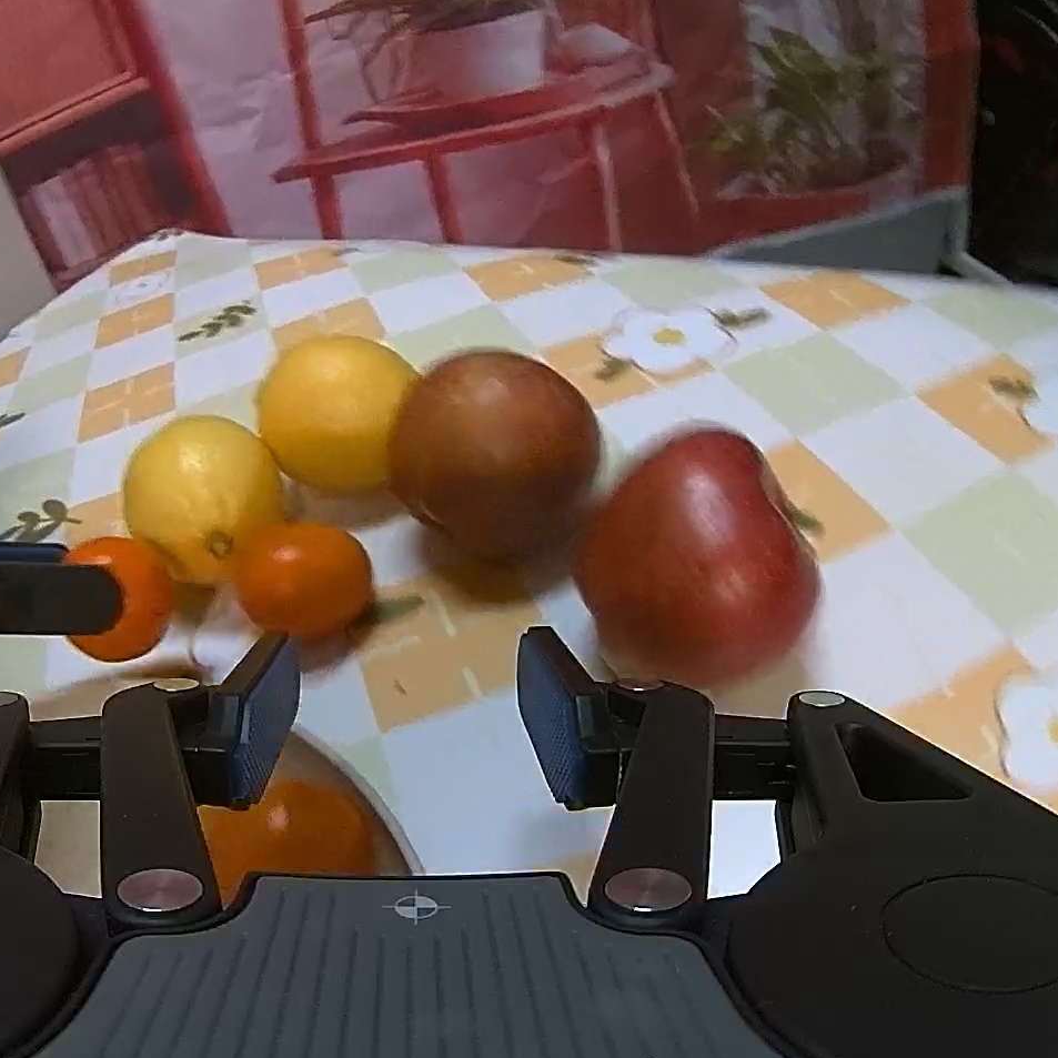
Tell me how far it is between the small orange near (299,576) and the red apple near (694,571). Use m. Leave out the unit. 0.115
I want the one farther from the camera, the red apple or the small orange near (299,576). small orange
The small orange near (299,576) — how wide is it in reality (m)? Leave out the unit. 0.041
